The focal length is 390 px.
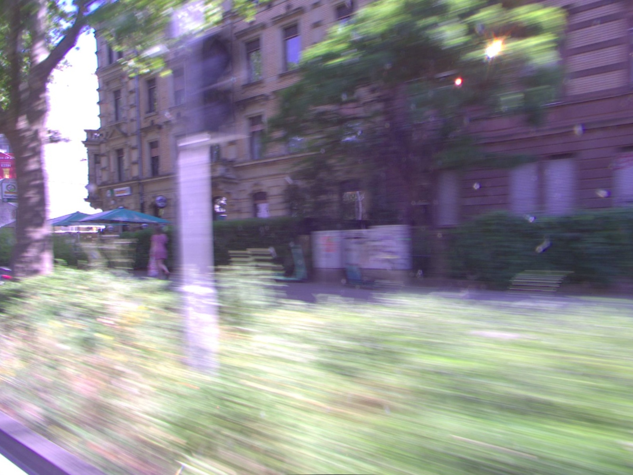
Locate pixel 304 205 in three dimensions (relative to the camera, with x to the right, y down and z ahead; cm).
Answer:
(-40, -105, 1316)

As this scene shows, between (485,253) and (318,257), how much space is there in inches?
171

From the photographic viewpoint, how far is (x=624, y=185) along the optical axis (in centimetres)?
1213

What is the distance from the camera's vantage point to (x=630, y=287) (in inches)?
283

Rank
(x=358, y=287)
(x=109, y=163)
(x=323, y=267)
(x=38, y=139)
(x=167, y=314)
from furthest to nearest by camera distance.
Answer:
(x=109, y=163) > (x=323, y=267) > (x=358, y=287) > (x=38, y=139) > (x=167, y=314)

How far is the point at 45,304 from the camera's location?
5.26 meters

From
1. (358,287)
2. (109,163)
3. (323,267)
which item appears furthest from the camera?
(109,163)

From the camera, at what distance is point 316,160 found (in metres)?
12.3

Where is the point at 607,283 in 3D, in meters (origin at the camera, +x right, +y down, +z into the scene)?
(5.68, 0.85, 7.35)

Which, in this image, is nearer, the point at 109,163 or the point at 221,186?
the point at 221,186

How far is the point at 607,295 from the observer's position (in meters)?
7.42

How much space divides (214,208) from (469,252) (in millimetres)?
16818

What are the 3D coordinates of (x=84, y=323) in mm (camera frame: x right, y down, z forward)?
(-2985, 1065, 5103)

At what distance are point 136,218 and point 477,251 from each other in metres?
18.4

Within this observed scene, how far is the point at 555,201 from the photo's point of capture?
13195mm

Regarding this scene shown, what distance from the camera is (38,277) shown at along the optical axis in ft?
23.4

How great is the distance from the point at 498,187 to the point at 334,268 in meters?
7.51

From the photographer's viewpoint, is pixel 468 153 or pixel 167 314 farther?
pixel 468 153

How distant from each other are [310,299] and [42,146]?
6121 millimetres

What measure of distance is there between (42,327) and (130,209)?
18.7 metres

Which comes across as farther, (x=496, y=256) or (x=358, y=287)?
(x=358, y=287)

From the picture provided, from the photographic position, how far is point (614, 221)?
7258 mm

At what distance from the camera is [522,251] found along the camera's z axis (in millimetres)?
8122
